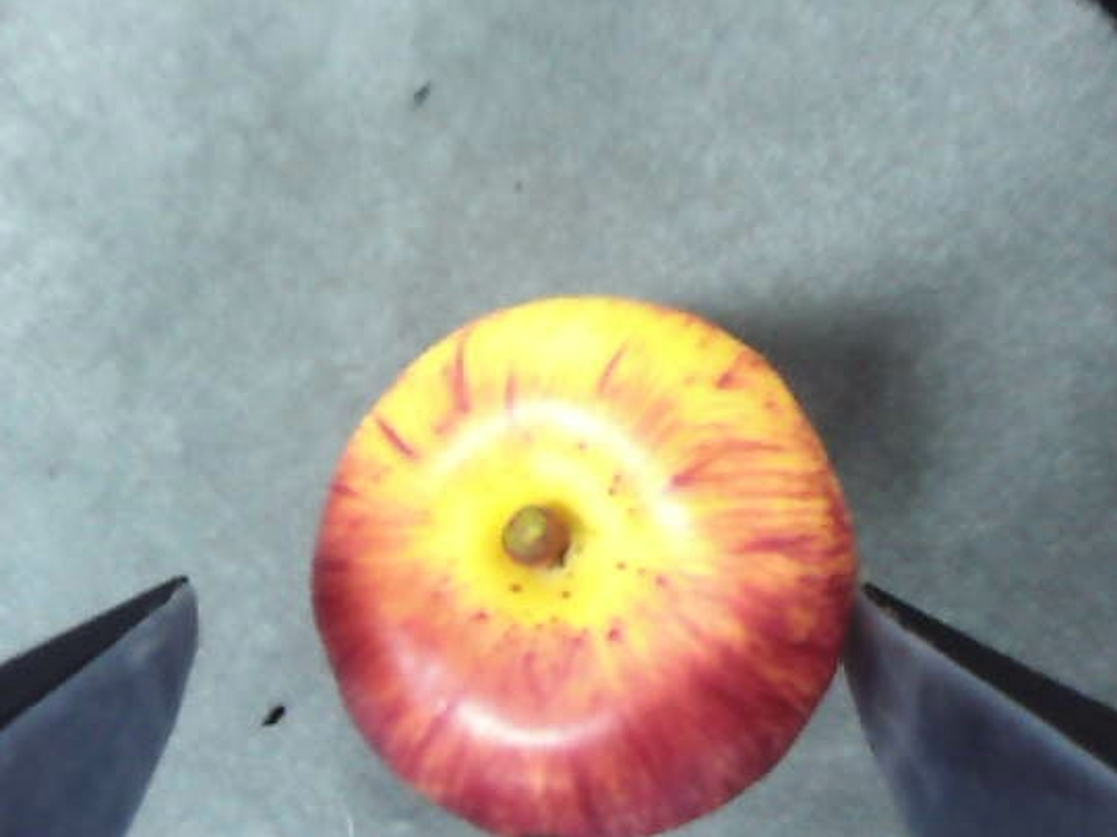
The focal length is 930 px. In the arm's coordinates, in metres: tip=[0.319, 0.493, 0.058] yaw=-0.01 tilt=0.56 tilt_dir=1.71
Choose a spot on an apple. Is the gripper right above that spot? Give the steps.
Apple: at (582, 567)
Where the gripper would land: (528, 602)
Offset right in the picture ≈ 0.008 m
Offset up in the picture ≈ 0.004 m
Picture right, in the arm's axes = (cos(yaw), sin(yaw)) = (cos(-0.01), sin(-0.01)) = (1.000, -0.010)
Picture up, in the arm's axes = (-sin(yaw), cos(yaw)) = (0.010, 1.000)
Move = offset right × picture right + offset up × picture up = 0.008 × (1.000, -0.010) + 0.004 × (0.010, 1.000) = (0.008, 0.004) m
New position = tip + move = (0.319, 0.493) + (0.008, 0.004) = (0.327, 0.497) m
Distance to move = √(0.008² + 0.004²) = 0.009 m
Lined up (within 0.02 m)? 0.009 < 0.02, so yes
